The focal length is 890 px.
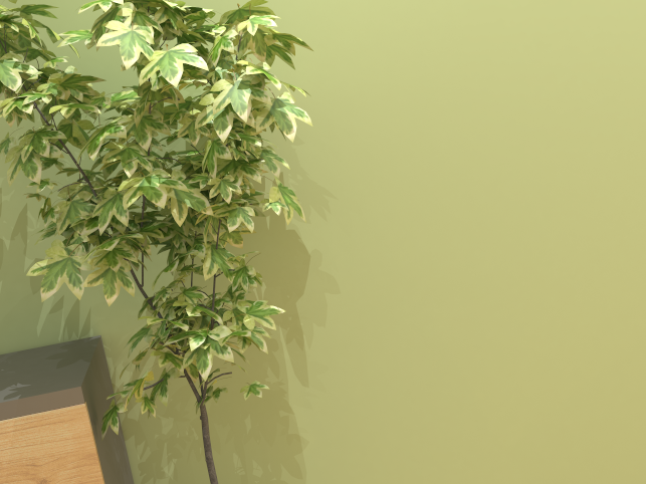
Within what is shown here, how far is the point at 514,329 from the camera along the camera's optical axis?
8.94 feet

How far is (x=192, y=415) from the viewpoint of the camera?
103 inches

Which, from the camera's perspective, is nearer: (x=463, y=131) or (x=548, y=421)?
(x=463, y=131)

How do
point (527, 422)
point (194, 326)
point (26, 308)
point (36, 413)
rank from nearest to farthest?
point (36, 413), point (194, 326), point (26, 308), point (527, 422)

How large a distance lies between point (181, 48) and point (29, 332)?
105 centimetres

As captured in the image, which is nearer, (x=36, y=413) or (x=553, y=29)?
(x=36, y=413)

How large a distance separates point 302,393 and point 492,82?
42.4 inches

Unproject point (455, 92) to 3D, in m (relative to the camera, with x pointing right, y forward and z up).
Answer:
(0.39, 2.58, 0.43)

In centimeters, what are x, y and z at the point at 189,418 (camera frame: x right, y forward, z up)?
(-39, 262, -52)

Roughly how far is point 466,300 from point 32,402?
128 cm

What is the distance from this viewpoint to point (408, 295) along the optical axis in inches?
105

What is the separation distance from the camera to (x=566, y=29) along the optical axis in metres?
2.60

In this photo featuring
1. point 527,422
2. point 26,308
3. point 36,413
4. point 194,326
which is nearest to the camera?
point 36,413

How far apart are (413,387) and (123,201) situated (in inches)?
46.3

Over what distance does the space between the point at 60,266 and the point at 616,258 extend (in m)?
1.65

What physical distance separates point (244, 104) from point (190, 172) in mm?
333

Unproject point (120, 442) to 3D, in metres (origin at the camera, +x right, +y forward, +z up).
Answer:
(-0.56, 2.50, -0.56)

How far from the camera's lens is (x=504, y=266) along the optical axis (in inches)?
106

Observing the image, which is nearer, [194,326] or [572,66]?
[194,326]

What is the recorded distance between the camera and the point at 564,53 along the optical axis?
8.57ft

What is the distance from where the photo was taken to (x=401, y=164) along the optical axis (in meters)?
2.59

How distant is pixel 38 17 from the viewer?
240cm

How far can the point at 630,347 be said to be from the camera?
2.79 m
